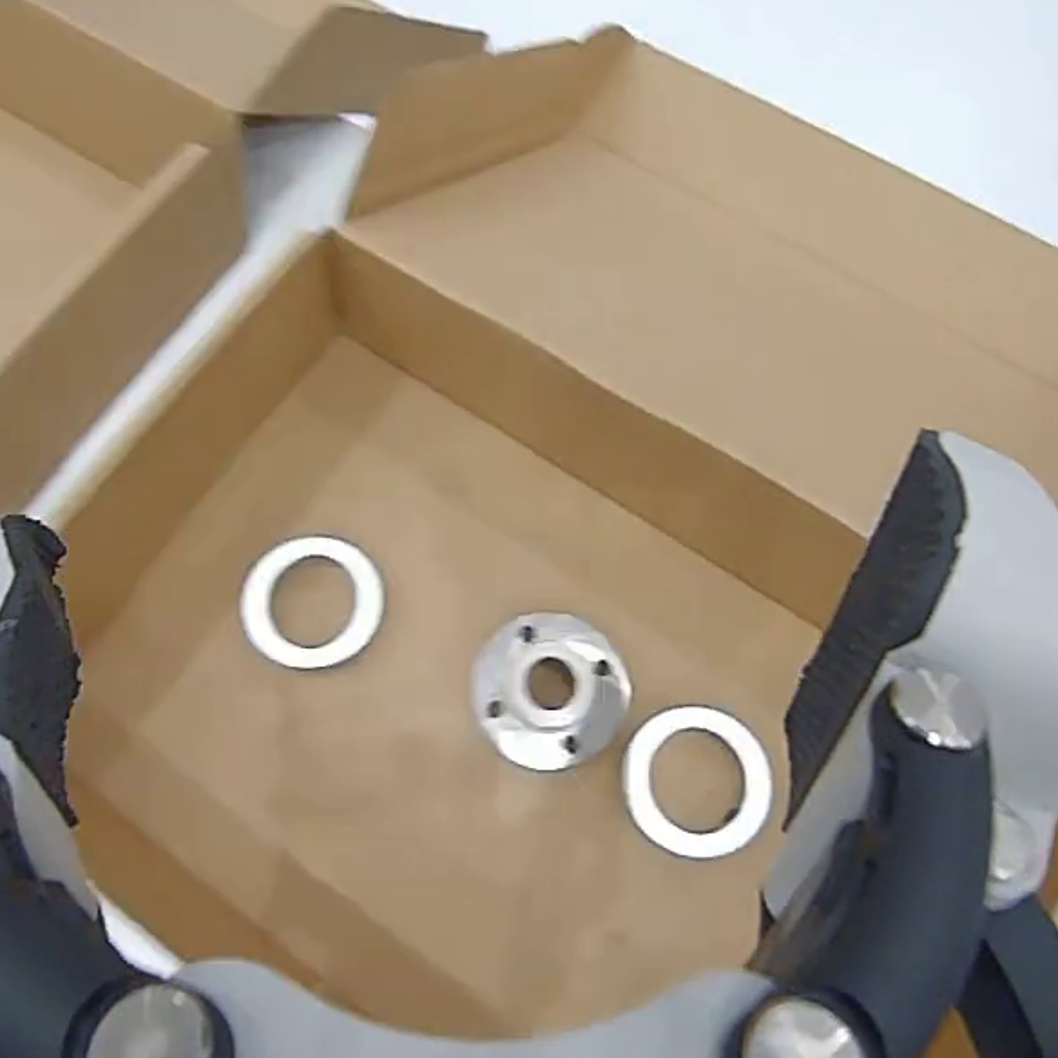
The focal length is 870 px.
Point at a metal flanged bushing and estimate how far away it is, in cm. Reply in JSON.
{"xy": [544, 649], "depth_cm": 31.6}
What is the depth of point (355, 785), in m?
0.316
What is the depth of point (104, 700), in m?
0.327
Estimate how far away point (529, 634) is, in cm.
32.7
